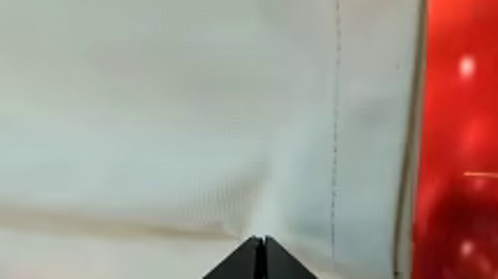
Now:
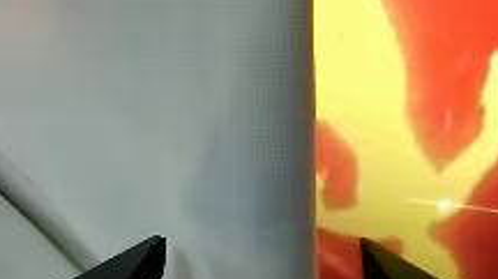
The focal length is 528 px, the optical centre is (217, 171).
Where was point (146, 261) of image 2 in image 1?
on the gripper
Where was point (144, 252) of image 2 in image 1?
on the gripper
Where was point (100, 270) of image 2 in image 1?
on the gripper
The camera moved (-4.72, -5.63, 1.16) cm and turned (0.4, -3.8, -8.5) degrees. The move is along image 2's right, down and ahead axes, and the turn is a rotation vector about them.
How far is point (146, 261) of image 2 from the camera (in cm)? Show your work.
In image 1: it moves with the camera, so can't triangulate
Depth by eye ~ 14.6 cm
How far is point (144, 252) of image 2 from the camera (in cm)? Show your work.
In image 1: it moves with the camera, so can't triangulate
Depth by eye ~ 14.9 cm
